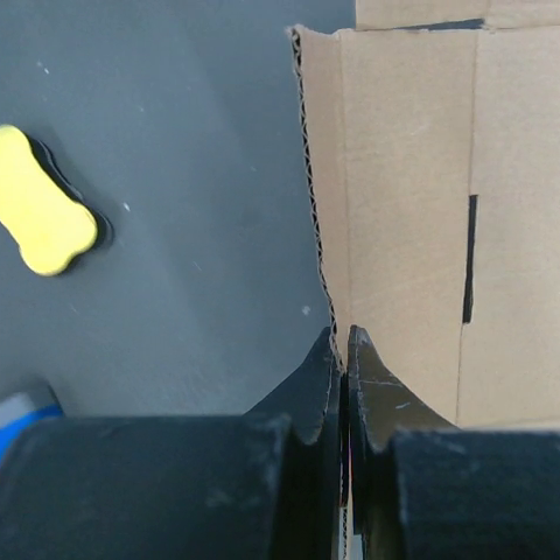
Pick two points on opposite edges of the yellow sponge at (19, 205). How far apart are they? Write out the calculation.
Actual span: about 3.0 cm
Opposite edges: (1, 221), (51, 179)
Apparent span = sqrt((51 - 1)^2 + (221 - 179)^2) = 65 px
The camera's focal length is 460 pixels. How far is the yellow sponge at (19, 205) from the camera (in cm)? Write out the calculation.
Distance from the camera = focal length * actual span / apparent span = 460 * 3.0 / 65 = 21.2 cm
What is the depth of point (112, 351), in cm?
22.8
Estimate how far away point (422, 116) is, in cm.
18.0
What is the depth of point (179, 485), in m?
0.031
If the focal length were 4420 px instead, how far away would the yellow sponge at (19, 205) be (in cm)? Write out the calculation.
Distance from the camera = focal length * actual span / apparent span = 4420 * 3.0 / 65 = 204.0 cm
